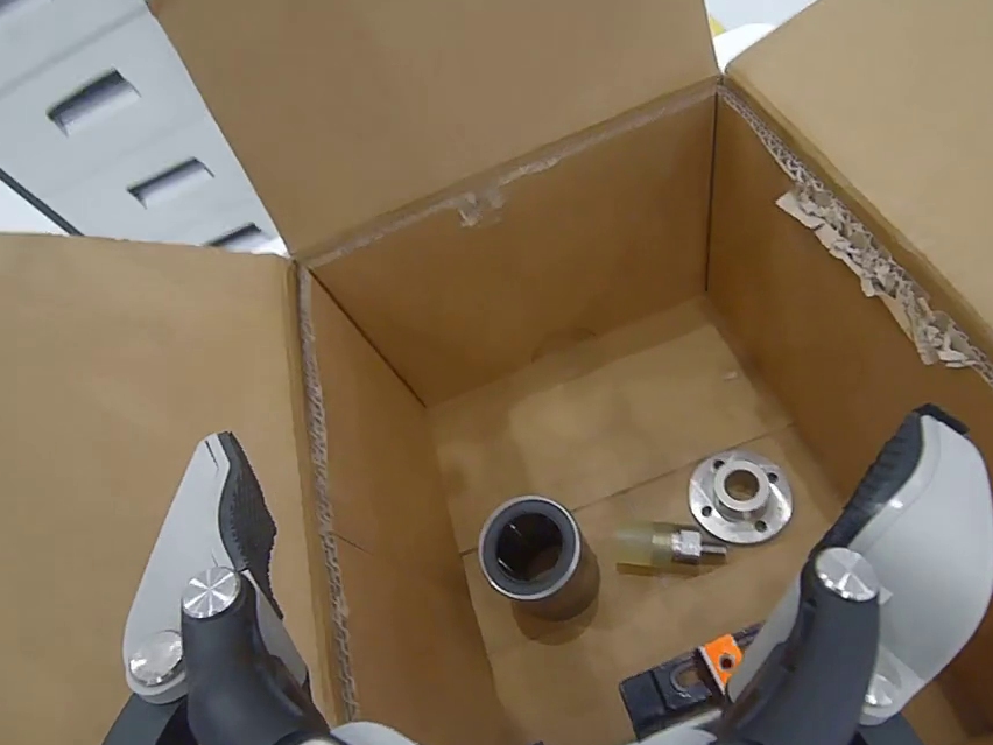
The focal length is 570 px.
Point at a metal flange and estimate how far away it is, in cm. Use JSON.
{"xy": [739, 492], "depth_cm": 33.1}
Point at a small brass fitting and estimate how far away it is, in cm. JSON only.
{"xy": [660, 547], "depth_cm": 31.3}
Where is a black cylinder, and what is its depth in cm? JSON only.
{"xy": [536, 554], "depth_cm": 31.9}
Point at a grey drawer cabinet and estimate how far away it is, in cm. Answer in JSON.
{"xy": [86, 92], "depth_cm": 65.4}
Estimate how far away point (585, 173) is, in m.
0.296
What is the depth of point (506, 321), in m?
0.371
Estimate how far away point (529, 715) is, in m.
0.302
